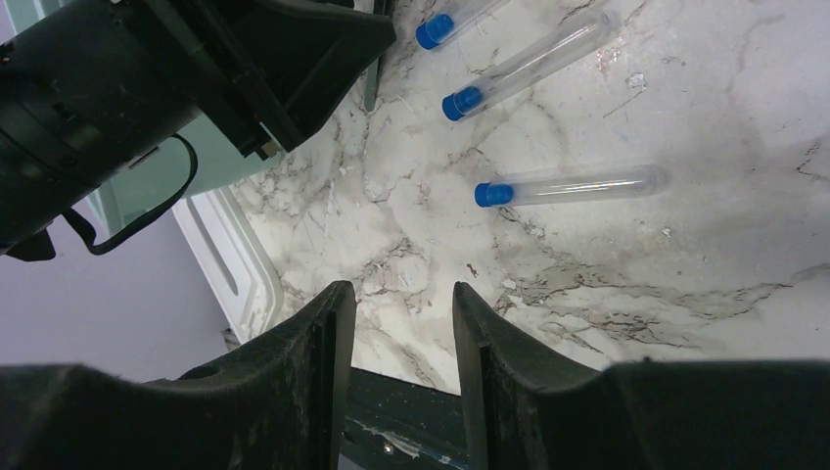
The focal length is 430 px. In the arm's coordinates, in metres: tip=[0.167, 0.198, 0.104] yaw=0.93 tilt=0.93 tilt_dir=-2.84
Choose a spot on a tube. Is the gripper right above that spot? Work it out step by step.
Tube: pixel (586, 29)
Spot straight below the gripper: (547, 227)
Gap right in the picture ≈ 0.010 m
Gap up in the picture ≈ 0.086 m
Picture right, in the arm's axes = (cos(yaw), sin(yaw)) = (cos(0.93), sin(0.93)) = (0.598, 0.802)
Picture up, in the arm's axes = (-sin(yaw), cos(yaw)) = (-0.802, 0.598)
Move = gap right * picture right + gap up * picture up = 0.010 * (0.598, 0.802) + 0.086 * (-0.802, 0.598) = (-0.063, 0.059) m
New position = tip + move = (0.167, 0.198) + (-0.063, 0.059) = (0.104, 0.257) m
Length of the move = sqrt((-0.063)^2 + 0.059^2) = 0.086 m
Lined up (within 0.02 m)? 0.086 >= 0.02, so no
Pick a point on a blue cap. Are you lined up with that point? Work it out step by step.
Blue cap: pixel (493, 195)
Spot straight below the gripper: (547, 227)
Gap right in the picture ≈ -0.024 m
Gap up in the picture ≈ 0.013 m
Picture right, in the arm's axes = (cos(yaw), sin(yaw)) = (cos(0.93), sin(0.93)) = (0.598, 0.802)
Picture up, in the arm's axes = (-sin(yaw), cos(yaw)) = (-0.802, 0.598)
Move = gap right * picture right + gap up * picture up = -0.024 * (0.598, 0.802) + 0.013 * (-0.802, 0.598) = (-0.025, -0.011) m
New position = tip + move = (0.167, 0.198) + (-0.025, -0.011) = (0.142, 0.187) m
Length of the move = sqrt((-0.025)^2 + (-0.011)^2) = 0.027 m
Lined up (within 0.02 m)? 0.027 >= 0.02, so no
